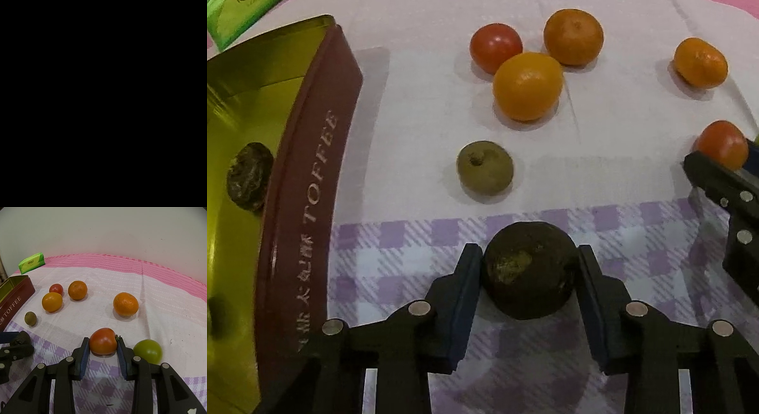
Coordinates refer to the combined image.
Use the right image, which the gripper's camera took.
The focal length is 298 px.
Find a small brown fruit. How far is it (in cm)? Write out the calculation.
Pixel: (485, 173)
Edge pixels: (456, 168), (514, 168)
Apparent span = 514 - 456 = 58 px
Physical span ≈ 2.5 cm
Depth = focal length × physical span / apparent span = 298 × 2.5 / 58 = 12.8 cm
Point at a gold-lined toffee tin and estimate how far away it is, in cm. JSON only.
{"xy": [308, 156], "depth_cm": 10.7}
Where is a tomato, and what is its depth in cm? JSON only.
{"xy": [495, 47], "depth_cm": 15.2}
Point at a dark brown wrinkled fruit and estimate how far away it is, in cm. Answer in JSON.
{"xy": [528, 270], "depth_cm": 10.4}
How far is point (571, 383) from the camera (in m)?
0.104
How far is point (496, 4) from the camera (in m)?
0.205
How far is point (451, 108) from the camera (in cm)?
15.9
